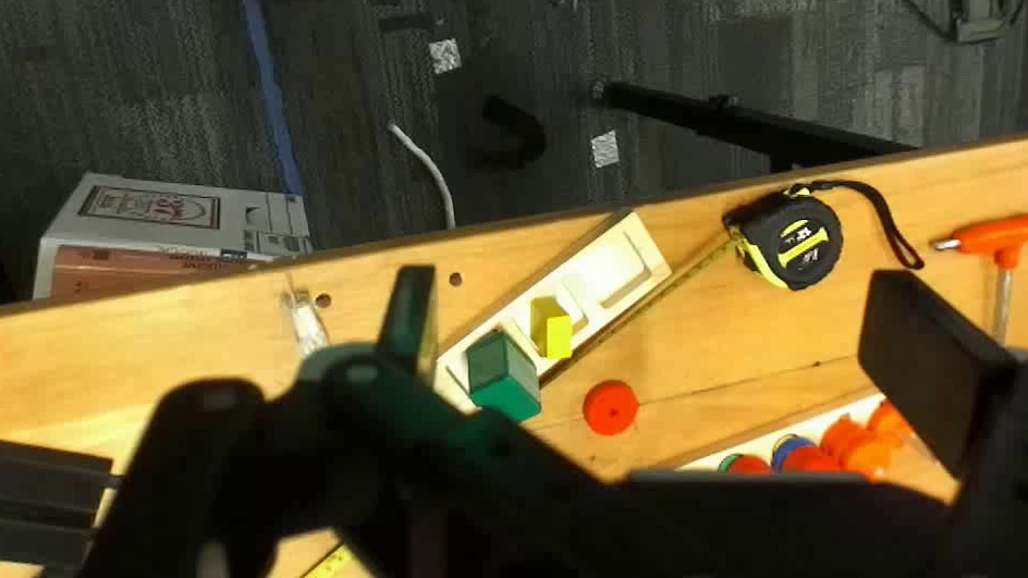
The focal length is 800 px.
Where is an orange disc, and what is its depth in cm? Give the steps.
Pixel: (609, 405)
Endpoints: (586, 421), (634, 394)
Size in the image = sqrt((634 - 586)^2 + (421 - 394)^2) = 55 px
Real size: about 3.7 cm
Depth = focal length * real size / size in the image = 800 * 3.7 / 55 = 53.8 cm
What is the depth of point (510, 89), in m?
1.420
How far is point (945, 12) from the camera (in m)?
1.668
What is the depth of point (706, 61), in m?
1.529
